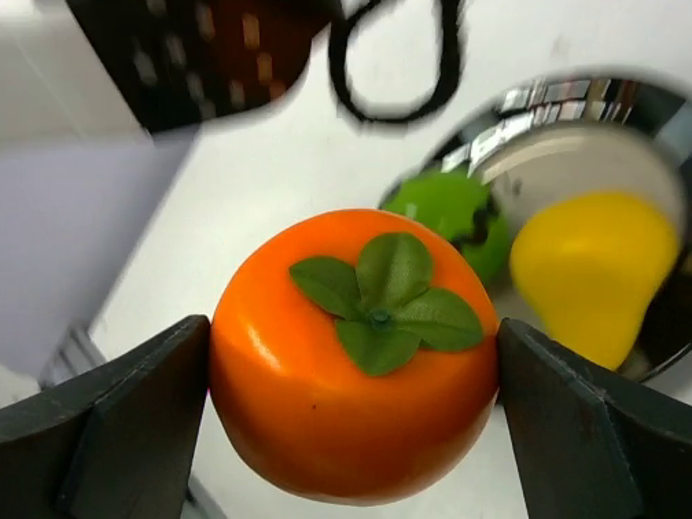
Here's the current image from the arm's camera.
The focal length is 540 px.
Operator: Can you tell me whether the yellow fruit at (x=592, y=271) or the orange fruit at (x=353, y=354) is closer to the camera?
Robot: orange fruit
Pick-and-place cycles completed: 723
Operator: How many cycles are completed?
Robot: 723 pick-and-place cycles are completed.
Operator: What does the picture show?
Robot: A gripper holds a shiny orange persimmon, which looks artificial, above a white surface with a bowl behind it.
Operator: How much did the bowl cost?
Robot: I can't tell the bowl's price from the photo.
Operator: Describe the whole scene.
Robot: Two dark gripper fingers hold an orange persimmon with green leaves on top over a white surface. Behind it, a shiny dark bowl holds a green item and a yellow one, both blurry. At the top left is part of a dark brown object with light marks, next to a black loop.
